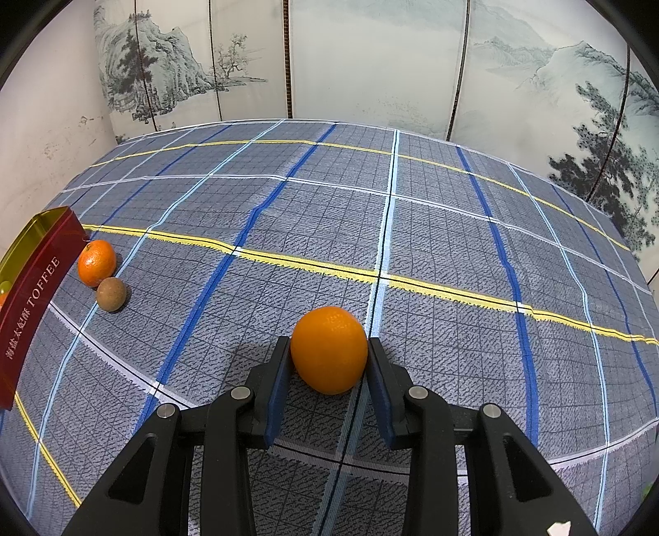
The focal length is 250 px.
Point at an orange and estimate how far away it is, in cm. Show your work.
Pixel: (328, 355)
Edge pixels: (290, 350), (368, 350)
Size in pixels = 368 - 290 = 78 px
Physical size: about 3.3 cm
Depth = focal length * physical size / size in pixels = 250 * 3.3 / 78 = 10.6 cm
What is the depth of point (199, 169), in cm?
27.1
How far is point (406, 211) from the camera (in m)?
0.206
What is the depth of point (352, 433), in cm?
10.0
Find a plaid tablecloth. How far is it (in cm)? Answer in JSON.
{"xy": [412, 206], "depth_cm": 21.2}
